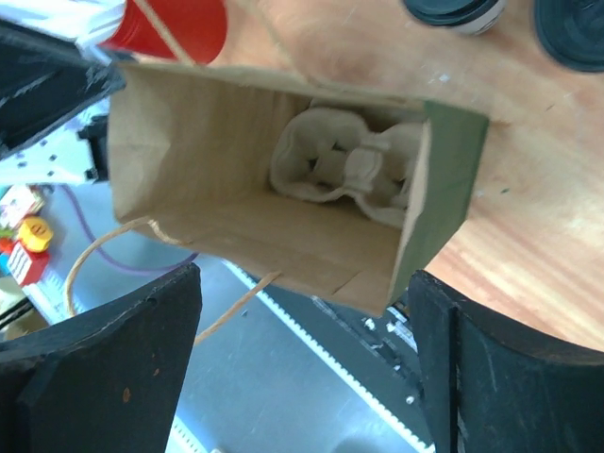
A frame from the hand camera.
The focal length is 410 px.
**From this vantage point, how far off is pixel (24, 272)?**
Looking through the camera, pixel (24, 272) is about 33.8 inches away.

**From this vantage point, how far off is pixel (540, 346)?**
Looking through the camera, pixel (540, 346) is about 2.9 inches away.

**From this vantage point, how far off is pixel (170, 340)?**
Looking through the camera, pixel (170, 340) is about 4.7 inches away.

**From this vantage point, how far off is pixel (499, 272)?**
Looking through the camera, pixel (499, 272) is about 16.6 inches away.

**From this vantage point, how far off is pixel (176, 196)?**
Looking through the camera, pixel (176, 196) is about 12.9 inches away.

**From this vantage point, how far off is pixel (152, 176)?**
Looking through the camera, pixel (152, 176) is about 11.8 inches away.

